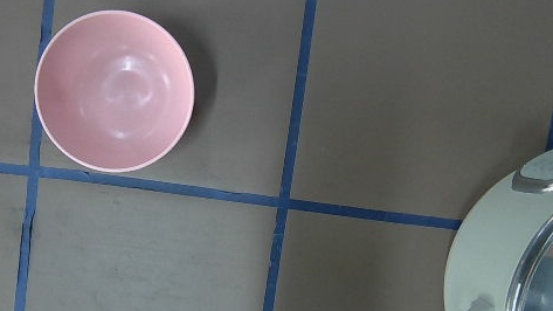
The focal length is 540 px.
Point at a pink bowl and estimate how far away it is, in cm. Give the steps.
Location: (112, 87)
Opposite edges: (114, 11), (114, 171)
Size in pixels = 171 - 11 = 160 px
Actual size ≈ 13.5 cm
Depth = focal length * actual size / size in pixels = 540 * 13.5 / 160 = 45.6 cm
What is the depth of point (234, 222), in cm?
52.0
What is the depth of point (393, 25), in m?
0.500
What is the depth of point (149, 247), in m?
0.524
